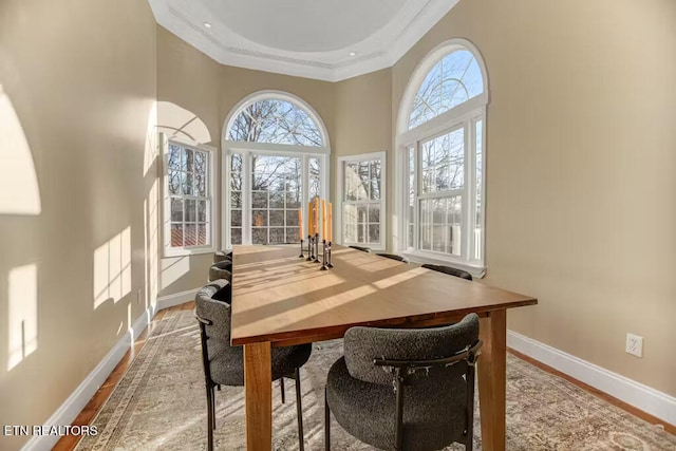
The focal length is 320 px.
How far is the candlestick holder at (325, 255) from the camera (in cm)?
215.2
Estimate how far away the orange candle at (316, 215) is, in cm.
230.5
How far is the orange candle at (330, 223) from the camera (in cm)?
221.2
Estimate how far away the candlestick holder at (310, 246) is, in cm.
255.9
